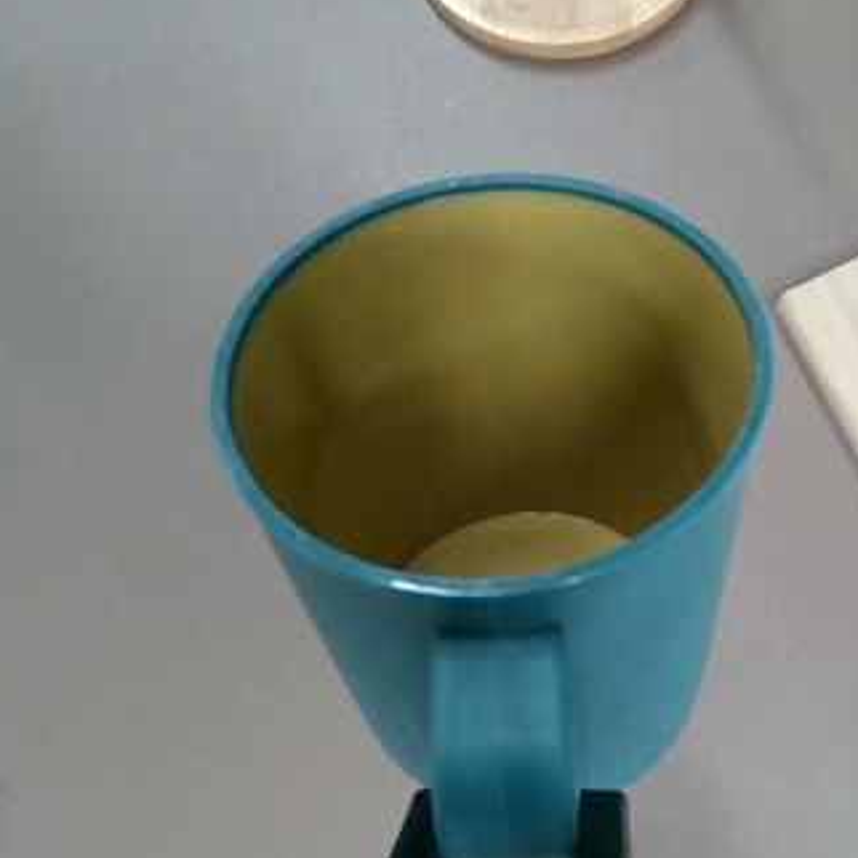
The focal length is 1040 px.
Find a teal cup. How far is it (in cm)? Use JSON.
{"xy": [494, 390], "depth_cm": 19.5}
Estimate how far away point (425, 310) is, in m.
0.179
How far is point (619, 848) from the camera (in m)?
0.142
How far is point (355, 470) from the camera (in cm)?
19.1
